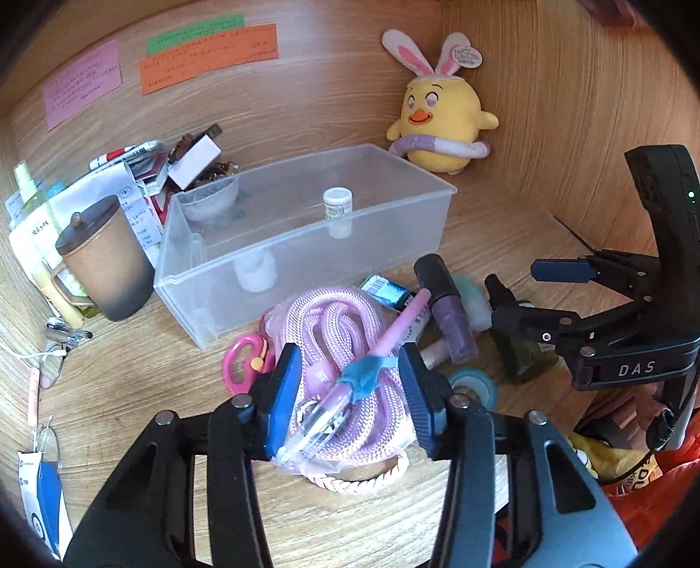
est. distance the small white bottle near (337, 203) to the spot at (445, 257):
12.2 cm
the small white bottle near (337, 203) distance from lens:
25.4 cm
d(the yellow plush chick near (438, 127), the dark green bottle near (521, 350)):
33.4 cm
